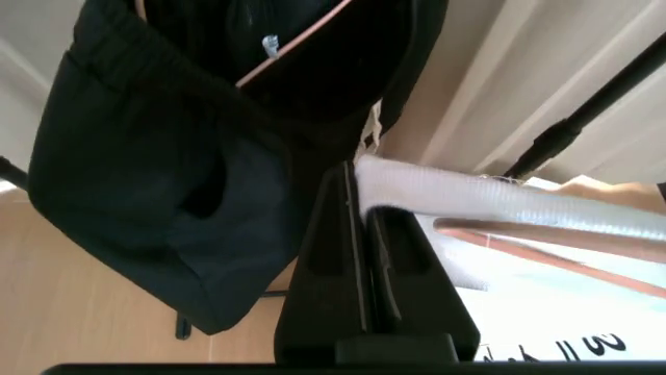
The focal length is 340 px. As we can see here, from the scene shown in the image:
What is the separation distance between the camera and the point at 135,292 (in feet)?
3.65

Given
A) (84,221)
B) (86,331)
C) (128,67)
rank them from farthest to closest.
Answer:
(86,331) > (84,221) > (128,67)

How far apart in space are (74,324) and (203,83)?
4.150 feet

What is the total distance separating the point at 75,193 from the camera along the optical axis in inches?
7.47

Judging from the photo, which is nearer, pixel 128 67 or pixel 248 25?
pixel 128 67

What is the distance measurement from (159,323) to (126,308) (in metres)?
0.13

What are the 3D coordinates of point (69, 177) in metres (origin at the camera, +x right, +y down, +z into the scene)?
(-0.142, -0.005, 0.182)

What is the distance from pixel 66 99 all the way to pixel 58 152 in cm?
3.1

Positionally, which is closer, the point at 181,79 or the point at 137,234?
the point at 181,79

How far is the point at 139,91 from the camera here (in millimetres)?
170

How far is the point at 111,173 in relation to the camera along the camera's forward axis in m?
0.20

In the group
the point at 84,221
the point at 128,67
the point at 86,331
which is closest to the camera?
the point at 128,67

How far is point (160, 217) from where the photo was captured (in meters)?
0.25

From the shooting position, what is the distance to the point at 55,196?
0.609ft

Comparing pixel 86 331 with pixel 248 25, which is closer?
pixel 248 25

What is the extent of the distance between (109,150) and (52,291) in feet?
4.17

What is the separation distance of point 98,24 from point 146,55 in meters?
0.02

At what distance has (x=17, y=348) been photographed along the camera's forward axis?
102.0cm

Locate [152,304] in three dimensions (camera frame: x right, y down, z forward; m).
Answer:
(-0.581, 0.384, 1.095)

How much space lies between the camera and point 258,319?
109.7cm

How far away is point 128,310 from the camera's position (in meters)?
1.09

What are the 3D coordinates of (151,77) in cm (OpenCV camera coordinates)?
(-8.5, -5.2, 15.9)

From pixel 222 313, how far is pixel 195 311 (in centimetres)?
5.1
